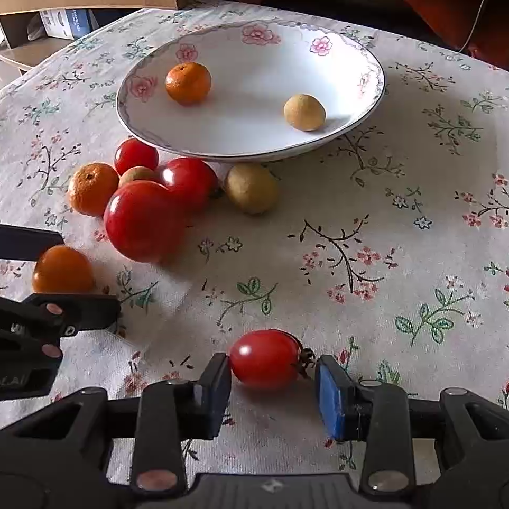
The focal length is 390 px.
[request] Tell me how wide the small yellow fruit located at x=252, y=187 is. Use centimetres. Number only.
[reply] 2.7
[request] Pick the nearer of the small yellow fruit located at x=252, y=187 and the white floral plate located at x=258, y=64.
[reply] small yellow fruit
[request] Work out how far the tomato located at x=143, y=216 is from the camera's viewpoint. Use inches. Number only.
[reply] 6.9
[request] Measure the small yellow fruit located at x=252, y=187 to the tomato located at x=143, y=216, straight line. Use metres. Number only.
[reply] 0.056
